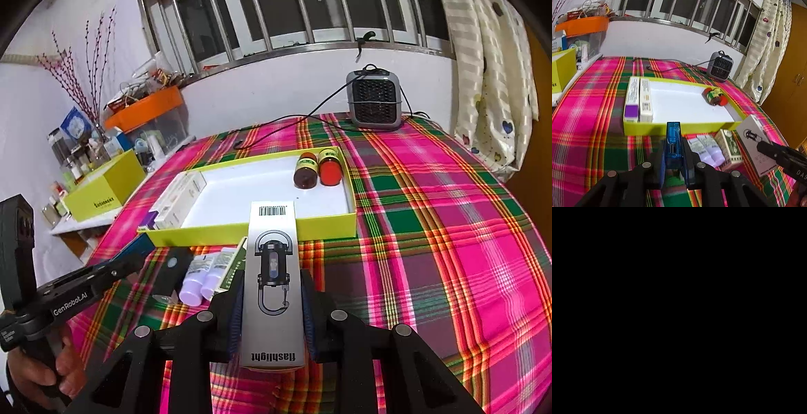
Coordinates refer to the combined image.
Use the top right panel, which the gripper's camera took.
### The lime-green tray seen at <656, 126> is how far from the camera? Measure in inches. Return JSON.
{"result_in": 6.7}

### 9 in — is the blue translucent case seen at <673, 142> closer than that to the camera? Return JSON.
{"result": true}

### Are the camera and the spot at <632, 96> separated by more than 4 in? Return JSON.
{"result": true}

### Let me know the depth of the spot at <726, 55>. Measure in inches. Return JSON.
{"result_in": 18.9}

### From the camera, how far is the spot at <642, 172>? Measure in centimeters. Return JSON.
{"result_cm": 6.6}

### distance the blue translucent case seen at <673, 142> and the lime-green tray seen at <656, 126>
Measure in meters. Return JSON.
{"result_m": 0.061}

